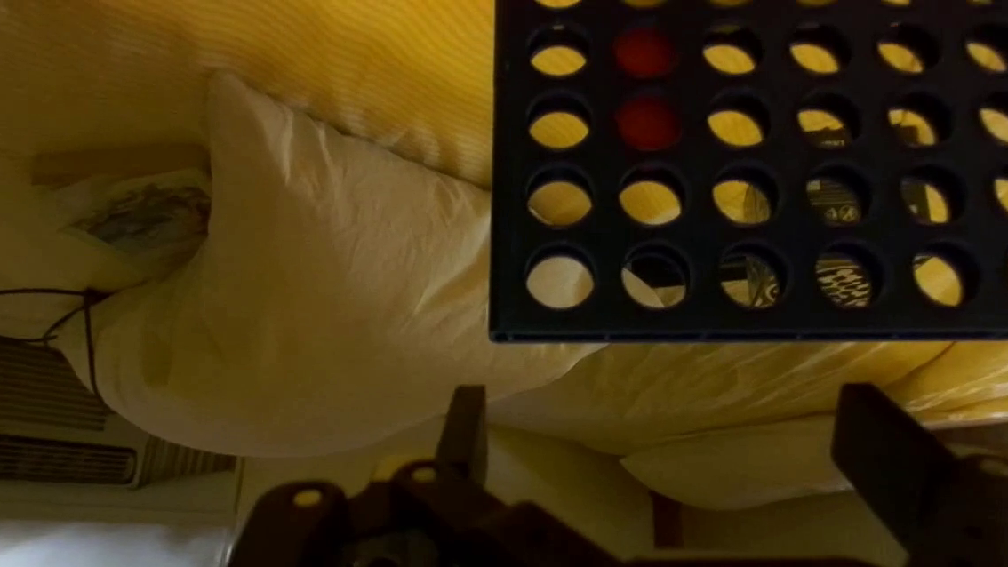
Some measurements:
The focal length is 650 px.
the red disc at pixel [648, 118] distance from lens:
25.1 cm
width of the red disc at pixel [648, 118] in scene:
2.3 cm
